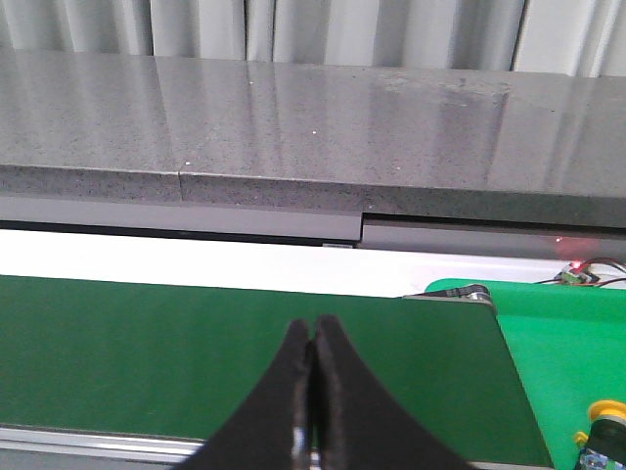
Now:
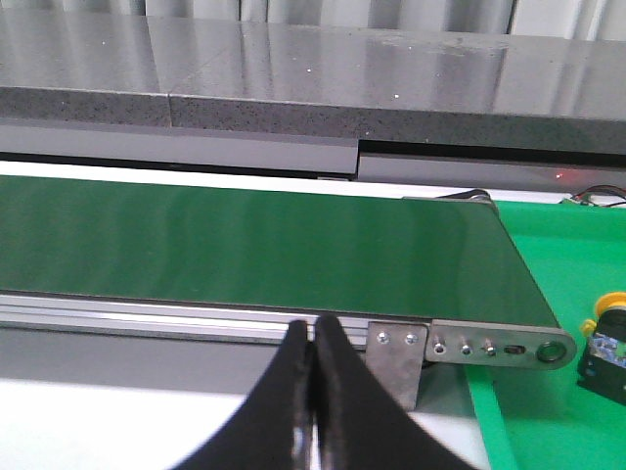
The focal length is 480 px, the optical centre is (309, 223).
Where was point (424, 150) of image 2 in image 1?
[425, 218]
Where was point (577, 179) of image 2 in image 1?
[578, 247]
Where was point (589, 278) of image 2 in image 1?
[584, 367]
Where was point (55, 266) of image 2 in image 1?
[77, 396]
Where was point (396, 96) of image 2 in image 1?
[398, 167]
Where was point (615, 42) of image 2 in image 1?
[619, 79]
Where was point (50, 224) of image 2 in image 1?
[70, 340]
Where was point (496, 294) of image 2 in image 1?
[491, 423]
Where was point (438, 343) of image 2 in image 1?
out of view
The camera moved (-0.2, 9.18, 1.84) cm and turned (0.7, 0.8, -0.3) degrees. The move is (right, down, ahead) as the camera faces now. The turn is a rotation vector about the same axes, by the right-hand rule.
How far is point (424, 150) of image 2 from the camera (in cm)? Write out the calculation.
Match in image 1: (425, 218)
Lens distortion: small
With the camera's turn undone = (425, 218) rotated by (-0.7, -0.8, 0.3) degrees = (418, 224)
Disparity in y = 224 − 150 = 74 px
Pixels from centre = 224 − 223 = 1 px
Depth = (focal length × move down − pixels from centre × move ahead) ÷ disparity = (480 × 9.18 − 1 × 1.84) ÷ 74 = (4406.4 − 1.84) ÷ 74 = 4404.56 ÷ 74 = 59.5 cm
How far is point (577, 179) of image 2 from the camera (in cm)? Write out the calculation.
Match in image 1: (578, 247)
Lens distortion: small
With the camera's turn undone = (578, 247) rotated by (-0.7, -0.8, 0.3) degrees = (569, 254)
Disparity in y = 254 − 179 = 75 px
Pixels from centre = 254 − 223 = 31 px
Depth = (focal length × move down − pixels from centre × move ahead) ÷ disparity = (480 × 9.18 − 31 × 1.84) ÷ 75 = (4406.4 − 57.04) ÷ 75 = 4349.36 ÷ 75 = 58.0 cm
